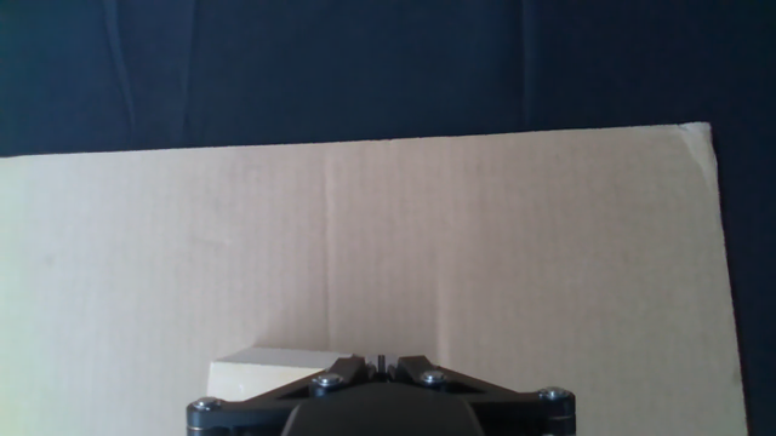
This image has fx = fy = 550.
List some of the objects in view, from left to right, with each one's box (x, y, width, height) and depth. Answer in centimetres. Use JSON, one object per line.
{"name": "brown cardboard sheet", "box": [0, 124, 746, 312], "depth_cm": 29.9}
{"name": "dark blue cloth", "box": [0, 0, 776, 436], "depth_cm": 33.0}

